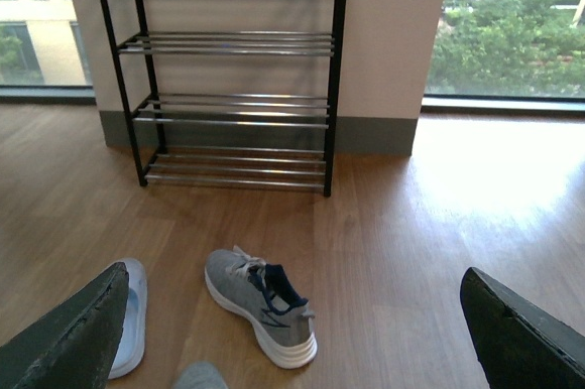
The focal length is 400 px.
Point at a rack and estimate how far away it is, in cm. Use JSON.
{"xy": [240, 167], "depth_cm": 114.4}
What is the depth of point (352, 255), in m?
0.841
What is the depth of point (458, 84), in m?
1.544
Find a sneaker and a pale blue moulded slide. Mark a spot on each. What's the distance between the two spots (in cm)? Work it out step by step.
Sneaker: at (249, 287), depth ~ 62.7 cm
Pale blue moulded slide: at (128, 356), depth ~ 61.9 cm
Difference across the image ~ 21.5 cm
Depth difference = 62.7 - 61.9 = 0.8 cm
Distance = sqrt(difference across the image**2 + depth difference**2) = sqrt(21.5**2 + 0.8**2) = 21.5 cm
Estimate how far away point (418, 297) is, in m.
0.746
